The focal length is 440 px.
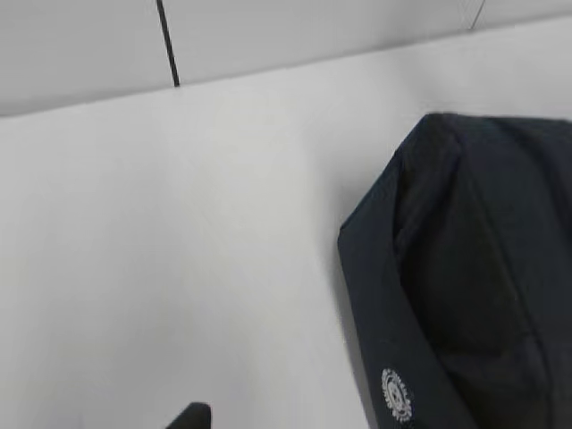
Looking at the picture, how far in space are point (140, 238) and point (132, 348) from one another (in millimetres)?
94

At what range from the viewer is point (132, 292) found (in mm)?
377

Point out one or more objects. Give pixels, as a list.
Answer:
- bag (473, 268)
- small round white logo (395, 395)

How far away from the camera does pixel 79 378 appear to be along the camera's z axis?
350mm

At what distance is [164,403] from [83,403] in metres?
0.06

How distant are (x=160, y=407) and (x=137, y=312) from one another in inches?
3.04

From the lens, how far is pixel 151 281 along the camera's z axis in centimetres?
38.1

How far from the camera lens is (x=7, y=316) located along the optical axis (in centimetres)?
36.8

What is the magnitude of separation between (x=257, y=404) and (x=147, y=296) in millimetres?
128

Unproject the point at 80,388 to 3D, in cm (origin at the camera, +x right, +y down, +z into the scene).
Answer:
(-16.3, 14.6, 34.7)

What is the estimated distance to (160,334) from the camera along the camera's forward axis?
0.36 meters

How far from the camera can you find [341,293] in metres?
0.38

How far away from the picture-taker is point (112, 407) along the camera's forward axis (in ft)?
1.12

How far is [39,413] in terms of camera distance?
1.111 ft

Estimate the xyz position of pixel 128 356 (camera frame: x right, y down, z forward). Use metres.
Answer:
(-0.130, 0.124, 0.357)
